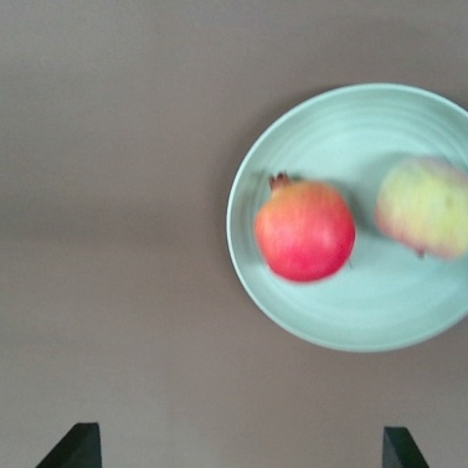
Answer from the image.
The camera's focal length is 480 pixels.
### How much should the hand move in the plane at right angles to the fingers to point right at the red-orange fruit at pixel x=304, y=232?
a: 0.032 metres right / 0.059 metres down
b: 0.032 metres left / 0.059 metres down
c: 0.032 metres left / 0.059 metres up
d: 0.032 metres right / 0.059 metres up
d

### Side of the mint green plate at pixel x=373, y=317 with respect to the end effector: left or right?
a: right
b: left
a

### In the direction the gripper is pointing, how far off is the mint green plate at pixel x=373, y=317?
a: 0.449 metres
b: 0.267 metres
b

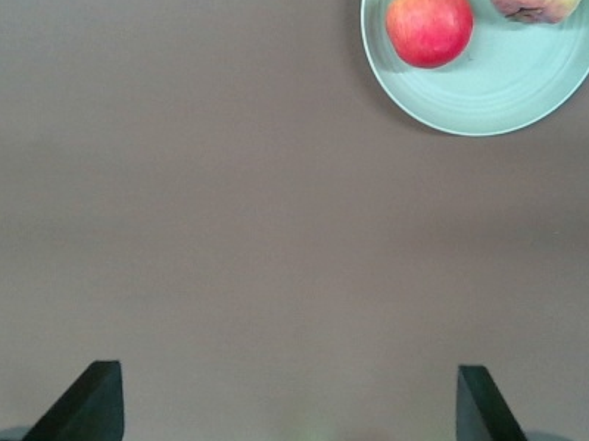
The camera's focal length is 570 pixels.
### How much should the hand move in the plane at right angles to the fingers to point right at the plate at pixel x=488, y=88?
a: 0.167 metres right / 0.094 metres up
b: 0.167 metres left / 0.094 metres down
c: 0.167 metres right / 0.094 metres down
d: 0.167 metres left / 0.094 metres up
a

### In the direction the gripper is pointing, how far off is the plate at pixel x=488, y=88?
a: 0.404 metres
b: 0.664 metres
a

